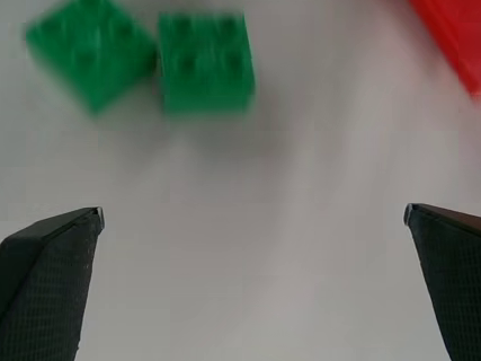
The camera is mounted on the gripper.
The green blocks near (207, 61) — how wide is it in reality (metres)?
0.032 metres
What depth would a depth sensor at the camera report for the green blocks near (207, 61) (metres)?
0.159 metres
